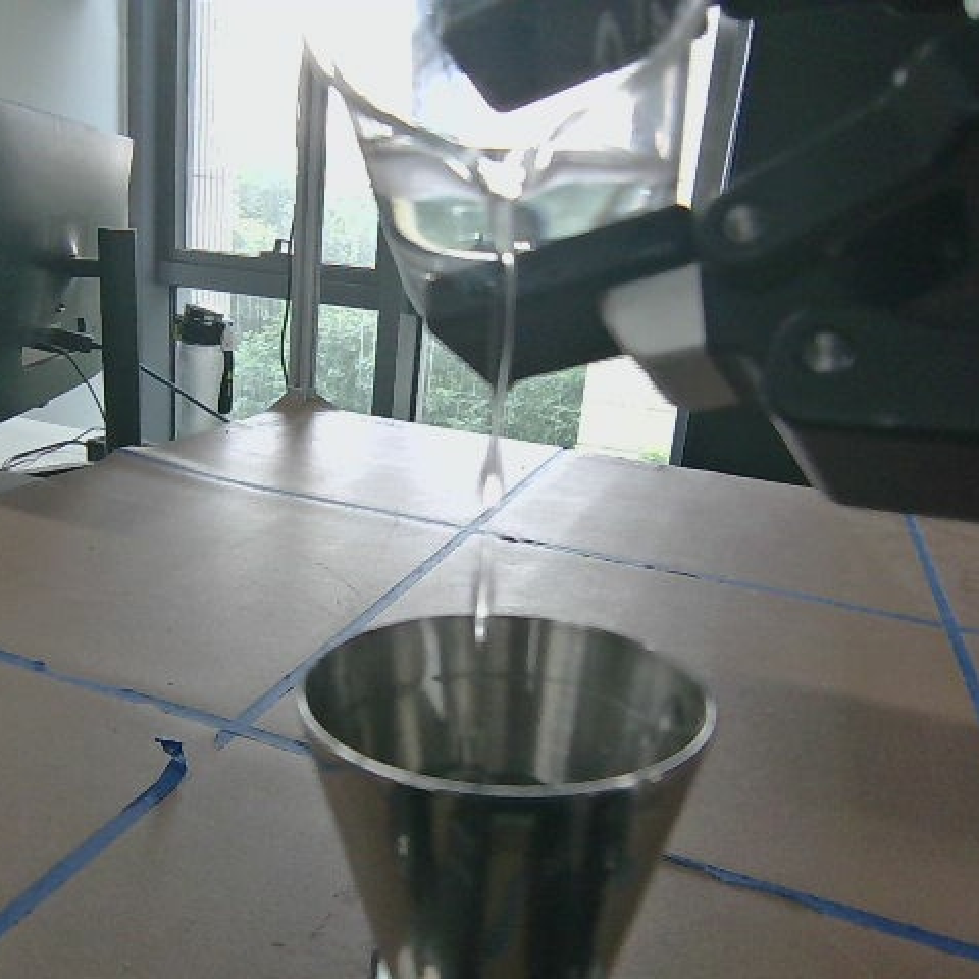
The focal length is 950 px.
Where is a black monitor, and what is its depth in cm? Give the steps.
Location: (27, 266)
Opposite edges: (23, 410), (26, 108)
Apparent size = sqrt((26 - 23)^2 + (410 - 108)^2) = 302 px
Physical size ≈ 31.3 cm
Distance = focal length * physical size / apparent size = 950 * 31.3 / 302 = 98.5 cm
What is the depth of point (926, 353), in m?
0.099
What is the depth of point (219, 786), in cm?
46.4
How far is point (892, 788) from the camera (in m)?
0.512
